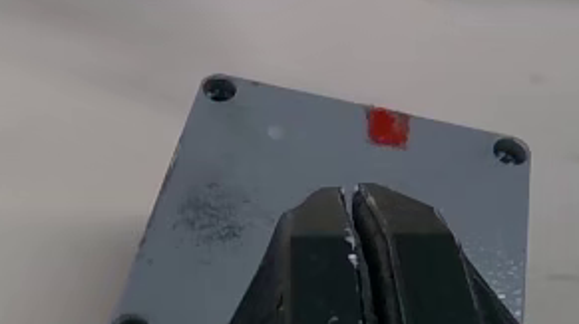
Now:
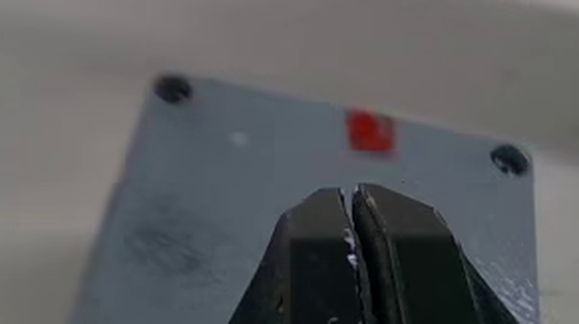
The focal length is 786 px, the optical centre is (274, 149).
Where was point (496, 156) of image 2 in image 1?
[498, 148]
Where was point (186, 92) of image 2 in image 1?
[231, 92]
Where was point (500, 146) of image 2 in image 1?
[502, 139]
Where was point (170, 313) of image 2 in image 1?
[212, 269]
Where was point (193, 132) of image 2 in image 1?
[236, 125]
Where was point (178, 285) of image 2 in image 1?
[219, 248]
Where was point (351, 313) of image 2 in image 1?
on the gripper
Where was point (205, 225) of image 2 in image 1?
[243, 201]
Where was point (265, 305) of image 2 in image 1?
on the gripper
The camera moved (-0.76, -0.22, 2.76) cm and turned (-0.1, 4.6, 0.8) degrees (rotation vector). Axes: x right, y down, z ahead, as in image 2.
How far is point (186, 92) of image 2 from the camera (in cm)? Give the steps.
In image 1: (231, 92)
Lens distortion: small
With the camera's turn undone = (231, 92) rotated by (0.1, -4.6, -0.8) degrees = (166, 91)
Parallax in x = 166 - 186 = -20 px
Pixels from centre = 166 - 274 = -108 px
Depth = (focal length * move right - pixels from centre * move ahead) / parallax = (786 * (-0.76) - (-108) * 2.76) / (-20) = (-597.36 - (-298.08)) / (-20) = -299.28 / (-20) = 15.0 cm
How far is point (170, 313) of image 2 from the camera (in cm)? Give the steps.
In image 1: (212, 269)
Lens distortion: small
With the camera's turn undone = (212, 269) rotated by (0.1, -4.6, -0.8) degrees = (150, 270)
Parallax in y = 270 - 313 = -43 px
Pixels from centre = 270 - 149 = 121 px
Depth = (focal length * move down - pixels from centre * move ahead) / parallax = (786 * (-0.22) - 121 * 2.76) / (-43) = (-172.92 - 333.96) / (-43) = -506.88 / (-43) = 11.8 cm
